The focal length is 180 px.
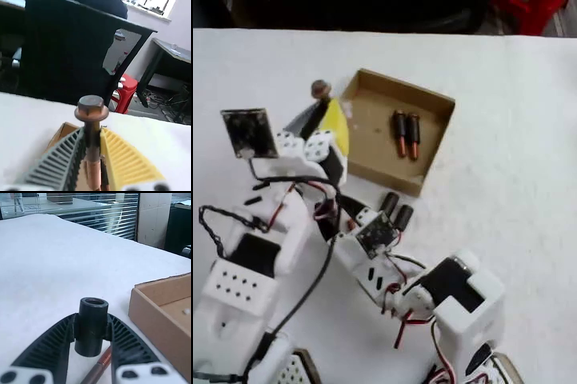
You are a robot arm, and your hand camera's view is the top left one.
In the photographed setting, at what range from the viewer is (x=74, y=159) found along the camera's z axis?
0.10 m

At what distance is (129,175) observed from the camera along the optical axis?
0.09 metres

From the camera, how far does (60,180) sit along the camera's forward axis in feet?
0.27

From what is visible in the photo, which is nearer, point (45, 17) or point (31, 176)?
point (31, 176)

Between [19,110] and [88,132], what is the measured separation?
14.12 inches

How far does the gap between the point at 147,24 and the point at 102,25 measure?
4.882 feet

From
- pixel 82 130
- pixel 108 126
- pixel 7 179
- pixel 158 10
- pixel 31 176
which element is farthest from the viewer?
pixel 158 10

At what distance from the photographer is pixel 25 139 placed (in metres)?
0.36

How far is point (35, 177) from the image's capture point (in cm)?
8.5

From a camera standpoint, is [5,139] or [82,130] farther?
[5,139]

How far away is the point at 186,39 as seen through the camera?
6.640 ft

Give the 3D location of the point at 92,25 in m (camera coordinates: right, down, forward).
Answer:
(-0.010, -0.240, 0.617)

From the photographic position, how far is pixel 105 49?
0.68 m

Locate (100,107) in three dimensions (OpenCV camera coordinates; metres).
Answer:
(0.003, 0.008, 0.113)

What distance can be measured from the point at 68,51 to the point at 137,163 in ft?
2.04

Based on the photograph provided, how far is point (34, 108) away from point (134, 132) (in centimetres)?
28.0

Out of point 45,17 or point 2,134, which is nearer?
point 2,134

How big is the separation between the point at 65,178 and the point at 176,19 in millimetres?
2202

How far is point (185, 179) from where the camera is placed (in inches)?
16.43

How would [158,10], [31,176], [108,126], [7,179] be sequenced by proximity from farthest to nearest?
[158,10], [108,126], [7,179], [31,176]

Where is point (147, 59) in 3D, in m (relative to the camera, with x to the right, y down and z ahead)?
(0.610, -0.420, 2.090)

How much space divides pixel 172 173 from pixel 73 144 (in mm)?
396

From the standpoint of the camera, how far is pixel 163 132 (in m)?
0.56
